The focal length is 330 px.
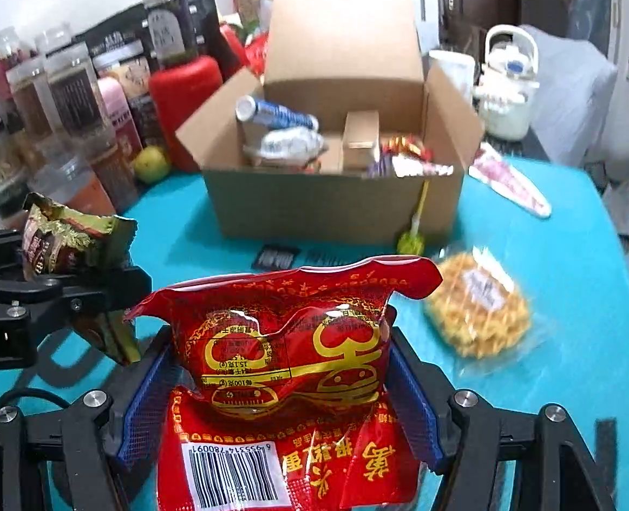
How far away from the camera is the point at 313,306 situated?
93mm

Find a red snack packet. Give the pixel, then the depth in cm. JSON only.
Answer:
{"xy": [282, 391], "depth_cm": 8.8}

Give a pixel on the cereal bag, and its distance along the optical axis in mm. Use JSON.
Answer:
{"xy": [71, 238], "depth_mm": 107}

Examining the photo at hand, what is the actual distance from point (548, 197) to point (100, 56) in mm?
661

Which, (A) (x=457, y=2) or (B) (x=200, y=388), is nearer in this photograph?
(B) (x=200, y=388)

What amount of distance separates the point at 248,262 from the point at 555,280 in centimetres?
30.3

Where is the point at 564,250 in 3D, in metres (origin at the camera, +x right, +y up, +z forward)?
(0.270, 0.001, 0.283)

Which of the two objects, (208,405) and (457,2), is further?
(457,2)

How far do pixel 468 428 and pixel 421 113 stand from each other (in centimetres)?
45.7

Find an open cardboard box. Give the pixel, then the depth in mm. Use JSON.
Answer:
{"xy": [326, 201], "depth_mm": 282}

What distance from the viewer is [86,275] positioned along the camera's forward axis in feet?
0.365

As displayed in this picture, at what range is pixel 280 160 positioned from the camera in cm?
37.8

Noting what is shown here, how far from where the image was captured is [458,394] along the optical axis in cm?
7.9

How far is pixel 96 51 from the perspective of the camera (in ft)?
1.169

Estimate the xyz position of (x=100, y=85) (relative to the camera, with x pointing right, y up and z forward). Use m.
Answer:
(-0.295, 0.239, 0.352)

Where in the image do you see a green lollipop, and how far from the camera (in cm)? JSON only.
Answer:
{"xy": [411, 241], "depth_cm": 28.4}

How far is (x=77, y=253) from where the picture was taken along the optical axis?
0.105m

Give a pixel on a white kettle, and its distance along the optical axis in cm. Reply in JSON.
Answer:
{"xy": [506, 87], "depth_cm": 41.2}

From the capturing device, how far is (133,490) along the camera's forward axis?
159mm

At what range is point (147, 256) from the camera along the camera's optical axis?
0.329 metres

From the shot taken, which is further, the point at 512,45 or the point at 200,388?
the point at 512,45

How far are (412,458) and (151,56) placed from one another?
21.62 inches
